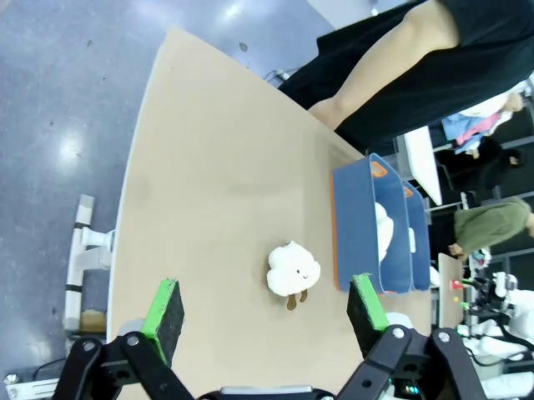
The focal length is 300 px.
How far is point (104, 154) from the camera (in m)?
1.055
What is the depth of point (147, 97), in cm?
33.1
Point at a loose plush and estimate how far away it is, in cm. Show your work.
Pixel: (293, 266)
Endpoints: (281, 246), (300, 292)
Apparent size = √((300 - 281)² + (292 - 246)²) = 50 px
True size ≈ 7.2 cm
Depth = focal length · true size / apparent size = 300 · 7.2 / 50 = 43.2 cm
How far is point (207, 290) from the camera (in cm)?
34.4
